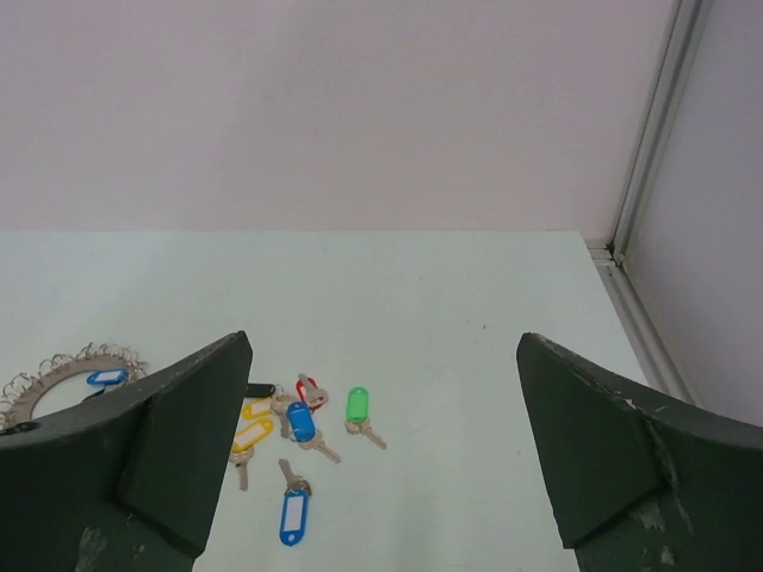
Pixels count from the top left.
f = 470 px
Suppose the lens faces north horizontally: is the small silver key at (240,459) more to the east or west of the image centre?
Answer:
west
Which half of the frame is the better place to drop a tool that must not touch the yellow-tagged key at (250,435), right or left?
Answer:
right
